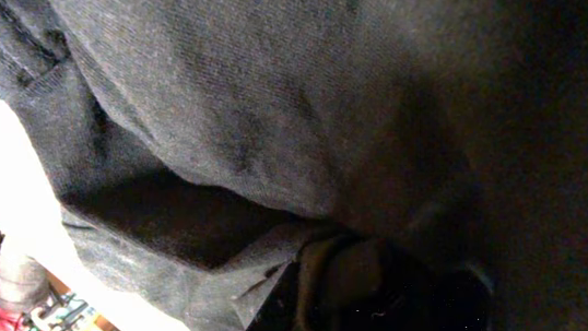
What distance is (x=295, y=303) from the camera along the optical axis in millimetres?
73

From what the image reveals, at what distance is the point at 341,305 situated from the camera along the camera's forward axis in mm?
71

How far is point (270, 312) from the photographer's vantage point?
67mm

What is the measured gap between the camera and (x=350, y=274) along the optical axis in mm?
86

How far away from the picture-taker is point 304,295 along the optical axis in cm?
7.8
